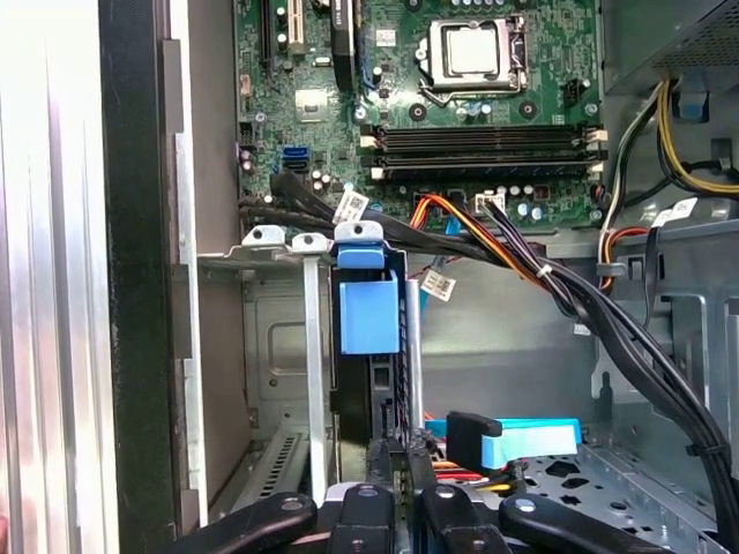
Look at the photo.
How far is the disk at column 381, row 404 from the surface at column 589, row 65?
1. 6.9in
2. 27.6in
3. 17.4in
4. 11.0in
4
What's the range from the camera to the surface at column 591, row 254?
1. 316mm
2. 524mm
1
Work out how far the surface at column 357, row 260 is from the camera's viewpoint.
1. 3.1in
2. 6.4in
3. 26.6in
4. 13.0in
2
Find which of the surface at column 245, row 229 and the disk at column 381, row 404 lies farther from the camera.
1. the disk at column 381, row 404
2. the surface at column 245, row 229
2
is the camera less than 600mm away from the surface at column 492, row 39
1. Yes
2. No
1
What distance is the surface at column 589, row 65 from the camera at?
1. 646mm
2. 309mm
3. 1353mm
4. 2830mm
2
